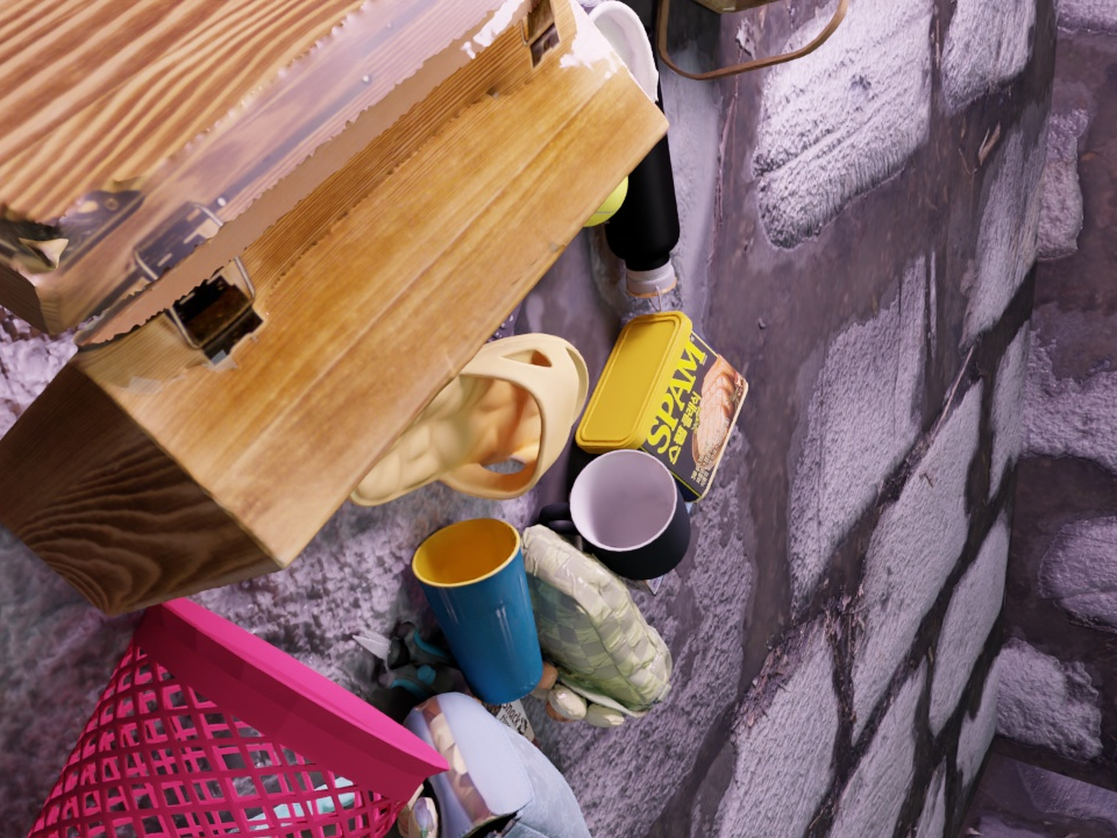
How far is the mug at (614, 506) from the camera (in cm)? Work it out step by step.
Opposite edges: (577, 476), (687, 550)
Physical size parallel to the image plane ~ 10.8 cm
Size in pixels = sqrt((687 - 577)**2 + (550 - 476)**2) = 133 px
Focal length ~ 1070 px
Depth = focal length * physical size / size in pixels = 1070 * 10.8 / 133 = 86.9 cm
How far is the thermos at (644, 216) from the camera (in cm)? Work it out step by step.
Opposite edges: (662, 138), (680, 309)
Physical size parallel to the image plane ~ 13.8 cm
Size in pixels = sqrt((680 - 662)**2 + (309 - 138)**2) = 172 px
Depth = focal length * physical size / size in pixels = 1070 * 13.8 / 172 = 85.8 cm
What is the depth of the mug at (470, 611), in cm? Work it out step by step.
Opposite edges: (460, 521), (494, 705)
Physical size parallel to the image plane ~ 13.6 cm
Size in pixels = sqrt((494 - 460)**2 + (705 - 521)**2) = 187 px
Depth = focal length * physical size / size in pixels = 1070 * 13.6 / 187 = 77.8 cm
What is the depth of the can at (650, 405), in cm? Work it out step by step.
Opposite edges: (673, 310), (603, 453)
Physical size parallel to the image plane ~ 13.8 cm
Size in pixels = sqrt((673 - 603)**2 + (453 - 310)**2) = 159 px
Depth = focal length * physical size / size in pixels = 1070 * 13.8 / 159 = 92.9 cm
